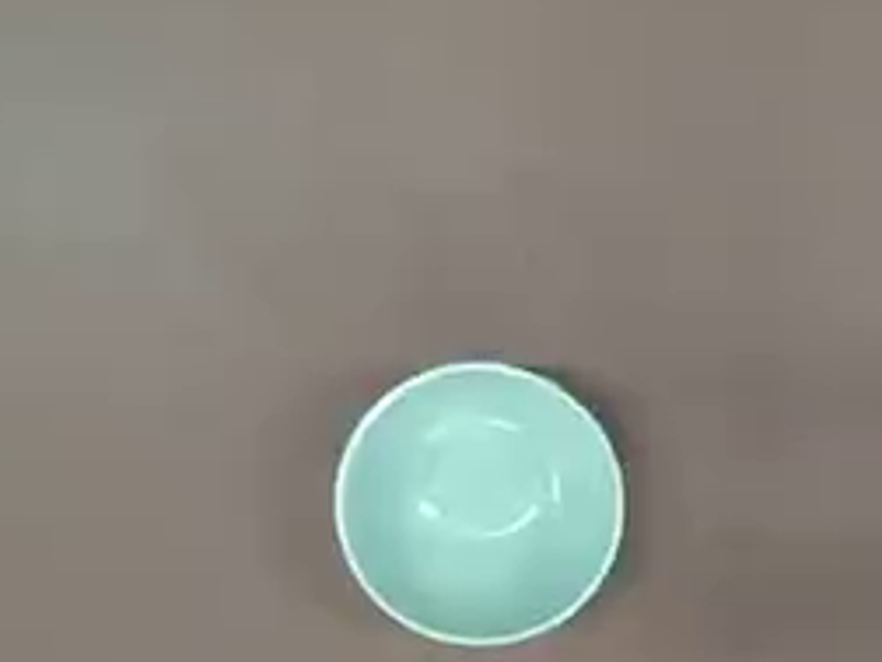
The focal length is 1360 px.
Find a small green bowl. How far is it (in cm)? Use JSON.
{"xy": [481, 485], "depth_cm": 60.1}
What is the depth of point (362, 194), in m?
0.59
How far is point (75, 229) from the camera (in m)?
0.59
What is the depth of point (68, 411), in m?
0.61
